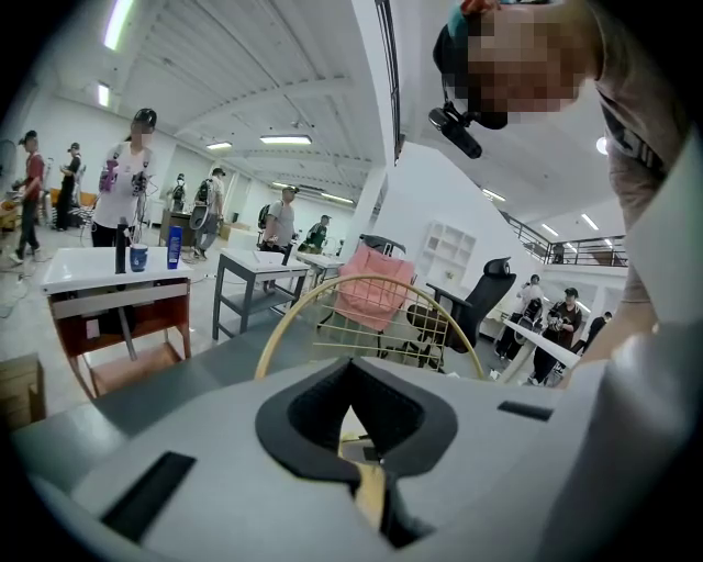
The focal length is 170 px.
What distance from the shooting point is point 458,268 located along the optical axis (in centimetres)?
307.6

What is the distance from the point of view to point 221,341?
3.832 feet

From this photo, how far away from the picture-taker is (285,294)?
158.2 cm

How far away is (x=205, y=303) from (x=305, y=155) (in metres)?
3.797

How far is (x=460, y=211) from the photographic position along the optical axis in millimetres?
3023

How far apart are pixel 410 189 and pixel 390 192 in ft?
1.475

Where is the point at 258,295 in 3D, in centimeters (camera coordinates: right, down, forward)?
(-79.3, 18.4, 132.8)

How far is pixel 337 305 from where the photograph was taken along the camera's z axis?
4.544 feet

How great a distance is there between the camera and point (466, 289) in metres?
3.043

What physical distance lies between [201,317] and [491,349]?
4.491 metres

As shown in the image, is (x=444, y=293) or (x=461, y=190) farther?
(x=461, y=190)

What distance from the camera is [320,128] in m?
2.331

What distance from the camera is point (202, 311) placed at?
1397 mm

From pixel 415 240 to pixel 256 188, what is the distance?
17.228ft

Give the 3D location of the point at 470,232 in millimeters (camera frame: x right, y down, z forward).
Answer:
(2594, -917, 2986)

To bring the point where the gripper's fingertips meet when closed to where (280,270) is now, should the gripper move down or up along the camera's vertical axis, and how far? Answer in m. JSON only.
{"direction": "up", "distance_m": 0.086}

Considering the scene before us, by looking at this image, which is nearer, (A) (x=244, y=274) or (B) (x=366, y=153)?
(A) (x=244, y=274)

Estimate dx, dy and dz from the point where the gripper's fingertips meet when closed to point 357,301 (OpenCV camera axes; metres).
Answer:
(0.059, 0.160, 1.200)

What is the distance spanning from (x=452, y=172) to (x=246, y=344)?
460.0 cm

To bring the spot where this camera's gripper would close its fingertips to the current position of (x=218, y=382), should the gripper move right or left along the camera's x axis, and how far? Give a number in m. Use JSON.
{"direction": "left", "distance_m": 0.650}

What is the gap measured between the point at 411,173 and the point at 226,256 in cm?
388.0

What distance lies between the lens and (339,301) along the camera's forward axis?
4.487 ft

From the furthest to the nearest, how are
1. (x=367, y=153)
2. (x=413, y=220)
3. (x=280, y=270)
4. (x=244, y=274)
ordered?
(x=413, y=220), (x=367, y=153), (x=280, y=270), (x=244, y=274)

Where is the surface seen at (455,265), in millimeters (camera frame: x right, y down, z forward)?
(2226, -208, 3095)

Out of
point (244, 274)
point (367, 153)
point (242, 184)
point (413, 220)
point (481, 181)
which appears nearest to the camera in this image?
point (244, 274)

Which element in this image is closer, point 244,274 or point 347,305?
point 244,274

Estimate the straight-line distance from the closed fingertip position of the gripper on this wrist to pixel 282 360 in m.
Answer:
1.059
